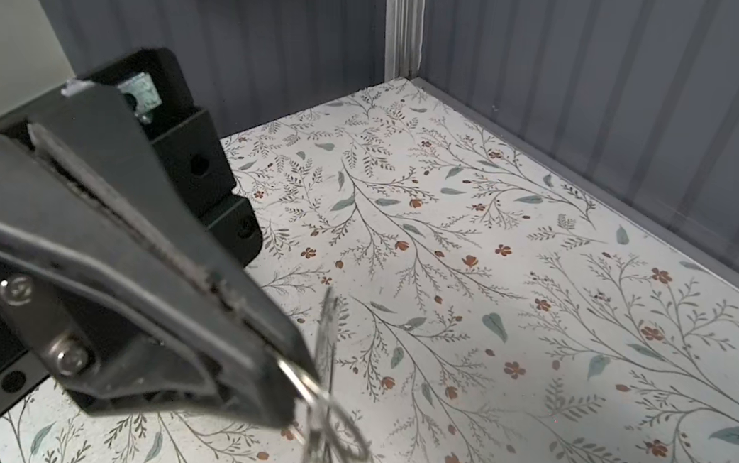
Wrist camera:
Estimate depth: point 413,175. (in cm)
64.7
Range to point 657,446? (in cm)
40.0
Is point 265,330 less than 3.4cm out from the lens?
No
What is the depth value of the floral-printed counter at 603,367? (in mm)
448
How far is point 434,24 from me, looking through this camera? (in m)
0.823
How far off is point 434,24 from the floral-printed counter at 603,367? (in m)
0.582
